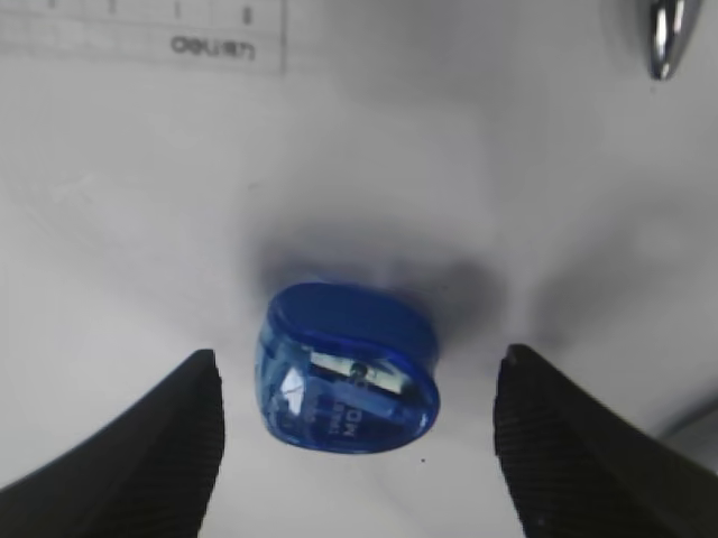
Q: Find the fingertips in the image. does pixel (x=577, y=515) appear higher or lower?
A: lower
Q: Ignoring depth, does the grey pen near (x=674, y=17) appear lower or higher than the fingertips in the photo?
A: higher
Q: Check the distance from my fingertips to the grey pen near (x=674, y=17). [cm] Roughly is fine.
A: 9
